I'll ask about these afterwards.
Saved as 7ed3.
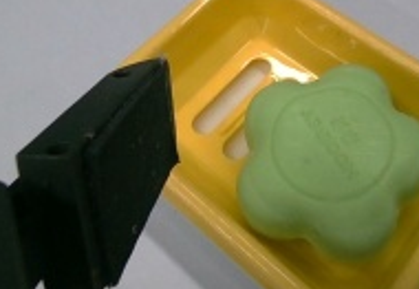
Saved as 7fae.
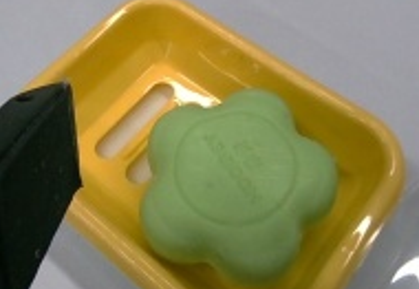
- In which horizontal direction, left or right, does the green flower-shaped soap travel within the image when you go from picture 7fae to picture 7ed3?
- Right.
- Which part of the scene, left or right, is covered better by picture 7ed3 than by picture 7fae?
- Left.
